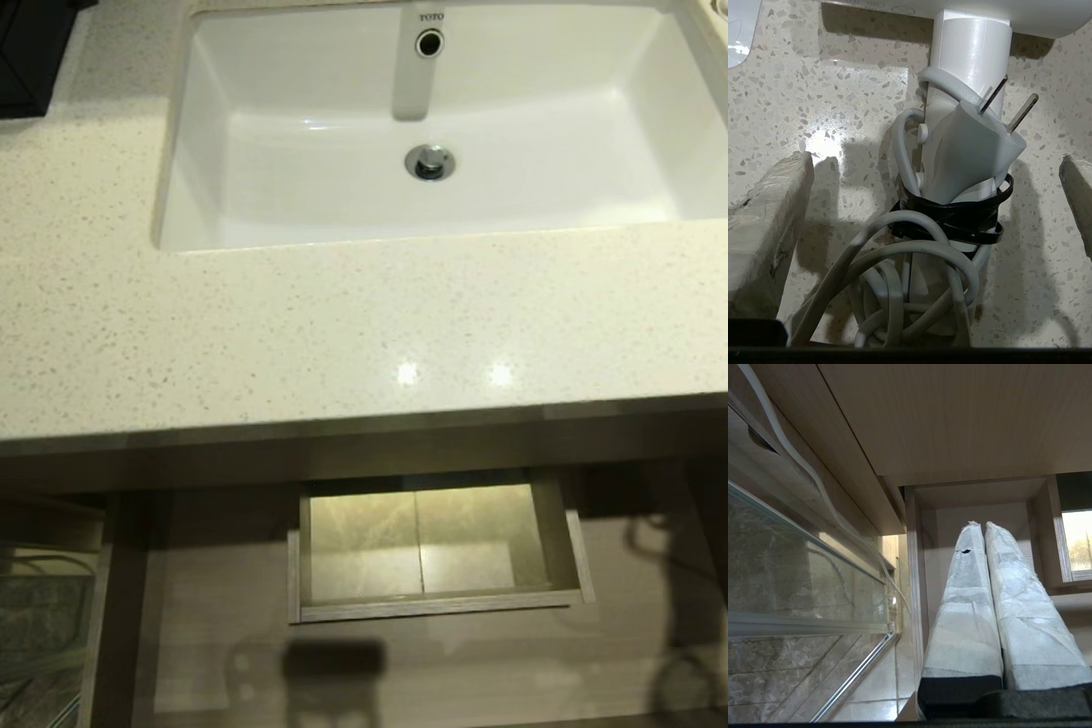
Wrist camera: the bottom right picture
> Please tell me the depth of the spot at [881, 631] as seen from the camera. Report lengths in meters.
That's 0.805 meters.
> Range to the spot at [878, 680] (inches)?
Depth: 34.8 inches.
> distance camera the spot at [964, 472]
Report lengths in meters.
0.520 meters.
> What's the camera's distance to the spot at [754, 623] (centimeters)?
It's about 34.6 centimeters away.
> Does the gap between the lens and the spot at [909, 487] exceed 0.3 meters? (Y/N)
Y
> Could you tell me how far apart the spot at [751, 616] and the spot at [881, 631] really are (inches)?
Just about 19.4 inches.
